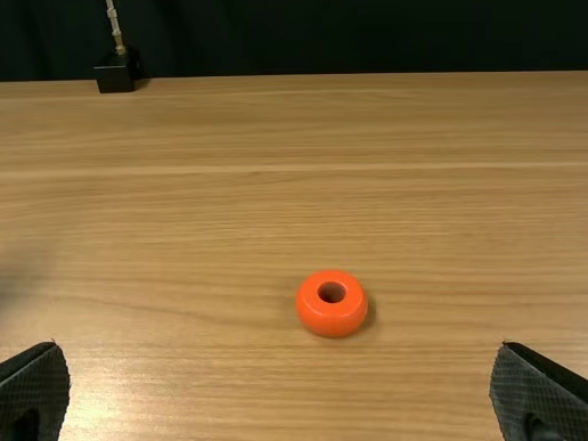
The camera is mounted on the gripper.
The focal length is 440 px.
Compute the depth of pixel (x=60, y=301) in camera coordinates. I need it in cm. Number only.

29.3

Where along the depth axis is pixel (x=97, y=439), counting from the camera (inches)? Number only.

8.8

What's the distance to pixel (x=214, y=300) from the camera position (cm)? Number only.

29.3

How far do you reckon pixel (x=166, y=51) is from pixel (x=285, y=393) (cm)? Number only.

62.0

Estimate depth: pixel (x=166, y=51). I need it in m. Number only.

0.699

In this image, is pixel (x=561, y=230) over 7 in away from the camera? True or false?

True

